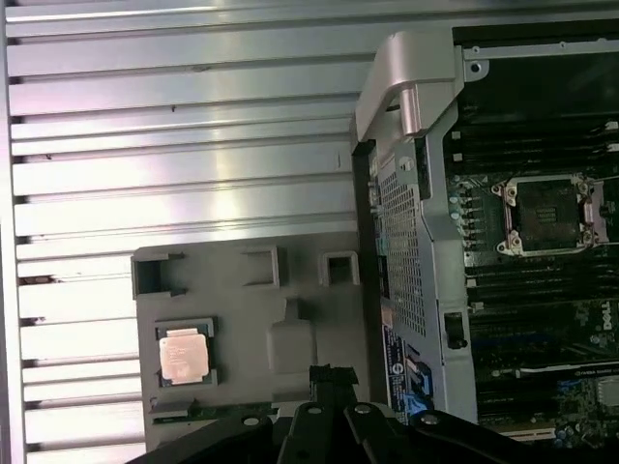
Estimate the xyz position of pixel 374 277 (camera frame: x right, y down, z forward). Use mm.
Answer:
(61, 38, 358)

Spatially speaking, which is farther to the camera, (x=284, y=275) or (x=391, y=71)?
(x=284, y=275)

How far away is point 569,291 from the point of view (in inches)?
14.18

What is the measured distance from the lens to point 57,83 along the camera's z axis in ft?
1.228

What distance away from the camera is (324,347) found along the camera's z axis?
364mm

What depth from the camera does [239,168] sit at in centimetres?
37.5

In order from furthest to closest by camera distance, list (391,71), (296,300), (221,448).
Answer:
(296,300), (391,71), (221,448)

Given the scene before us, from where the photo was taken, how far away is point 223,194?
37.4 centimetres

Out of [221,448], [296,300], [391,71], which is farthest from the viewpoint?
[296,300]

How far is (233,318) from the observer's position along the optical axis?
363 millimetres

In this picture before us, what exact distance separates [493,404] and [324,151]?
0.287 meters

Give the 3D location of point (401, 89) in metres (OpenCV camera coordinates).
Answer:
(0.053, -0.085, 0.219)

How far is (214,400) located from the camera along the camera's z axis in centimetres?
36.0

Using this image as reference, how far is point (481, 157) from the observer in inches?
14.29

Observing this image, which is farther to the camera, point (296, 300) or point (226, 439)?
point (296, 300)

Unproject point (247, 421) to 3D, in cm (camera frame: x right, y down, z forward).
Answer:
(-1.7, 5.1, 10.6)

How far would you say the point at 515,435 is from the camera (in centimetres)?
34.7

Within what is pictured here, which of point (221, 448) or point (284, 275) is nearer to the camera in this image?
point (221, 448)

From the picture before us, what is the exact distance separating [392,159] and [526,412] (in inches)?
10.68

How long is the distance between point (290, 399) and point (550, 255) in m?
0.283

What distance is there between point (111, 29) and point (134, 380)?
0.347 metres

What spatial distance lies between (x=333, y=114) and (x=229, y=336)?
239 mm

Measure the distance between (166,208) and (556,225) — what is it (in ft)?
1.229
